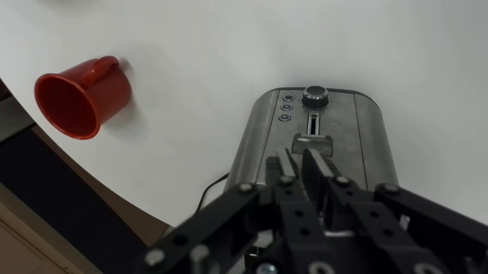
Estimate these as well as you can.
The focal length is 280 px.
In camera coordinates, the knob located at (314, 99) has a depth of 286mm.
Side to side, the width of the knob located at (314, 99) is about 25mm.
